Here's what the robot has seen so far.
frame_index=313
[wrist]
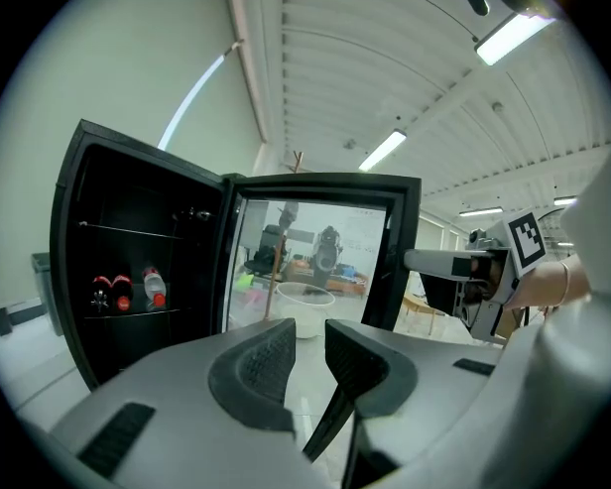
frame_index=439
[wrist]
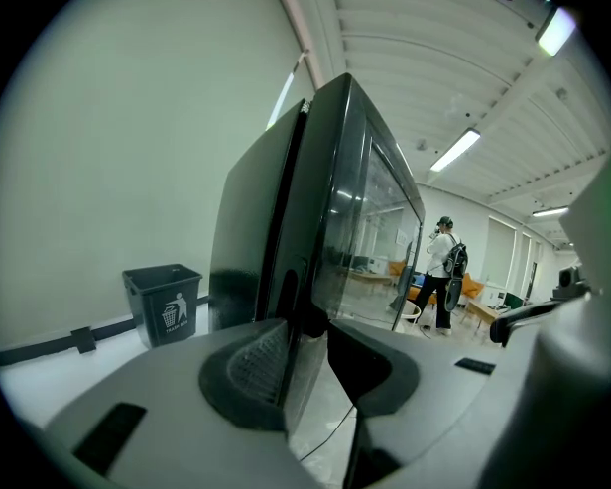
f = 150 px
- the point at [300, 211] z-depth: 0.10m
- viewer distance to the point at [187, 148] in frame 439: 0.47m
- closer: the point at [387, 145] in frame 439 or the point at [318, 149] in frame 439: the point at [318, 149] in frame 439
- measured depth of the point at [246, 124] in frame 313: 1.58m
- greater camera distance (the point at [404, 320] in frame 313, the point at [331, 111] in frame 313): the point at [404, 320] in frame 313
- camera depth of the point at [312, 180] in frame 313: 0.20m
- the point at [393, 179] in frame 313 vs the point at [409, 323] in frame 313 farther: the point at [409, 323] in frame 313
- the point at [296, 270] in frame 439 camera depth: 0.10m
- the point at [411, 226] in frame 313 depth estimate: 0.15m
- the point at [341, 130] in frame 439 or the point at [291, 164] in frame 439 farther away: the point at [291, 164] in frame 439
